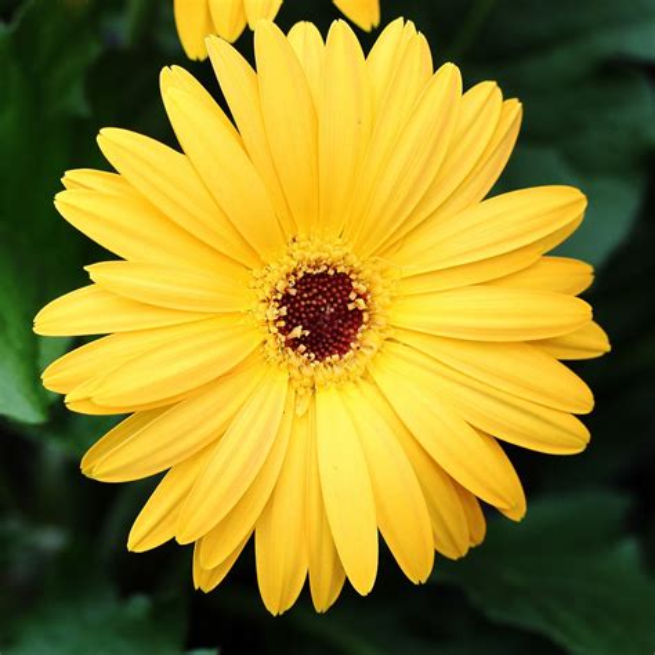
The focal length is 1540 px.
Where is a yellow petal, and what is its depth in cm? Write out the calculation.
Position in the image: (388, 120)
Endpoints: (355, 242), (411, 24)
Size in pixels = √((411 - 355)² + (242 - 24)²) = 225 px
Real size ≈ 3.6 cm
Depth = focal length · real size / size in pixels = 1540 · 3.6 / 225 = 24.6 cm
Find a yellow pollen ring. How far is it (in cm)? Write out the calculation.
Position in the image: (339, 329)
Endpoints: (318, 239), (324, 384)
Size in pixels = √((324 - 318)² + (384 - 239)²) = 145 px
Real size ≈ 2.6 cm
Depth = focal length · real size / size in pixels = 1540 · 2.6 / 145 = 27.6 cm
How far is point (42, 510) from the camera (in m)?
0.346
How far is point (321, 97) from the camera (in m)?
0.241
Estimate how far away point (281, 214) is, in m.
0.260
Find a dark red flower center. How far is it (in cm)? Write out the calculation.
Position in the image: (322, 315)
Endpoints: (301, 353), (343, 272)
Size in pixels = √((343 - 301)² + (353 - 272)²) = 91 px
Real size ≈ 1.6 cm
Depth = focal length · real size / size in pixels = 1540 · 1.6 / 91 = 27.1 cm
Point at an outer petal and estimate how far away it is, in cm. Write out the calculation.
Position in the image: (288, 524)
Endpoints: (274, 612), (299, 419)
Size in pixels = √((299 - 274)² + (612 - 419)²) = 195 px
Real size ≈ 3.1 cm
Depth = focal length · real size / size in pixels = 1540 · 3.1 / 195 = 24.5 cm
